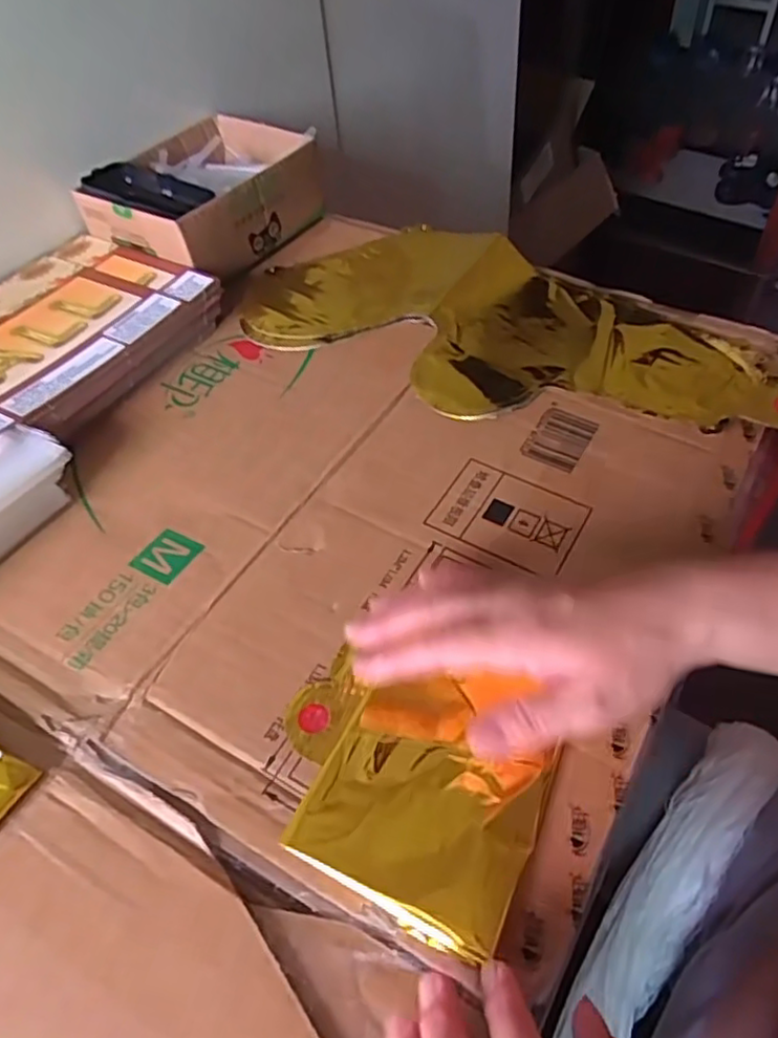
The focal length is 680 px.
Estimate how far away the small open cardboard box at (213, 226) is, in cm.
61.9
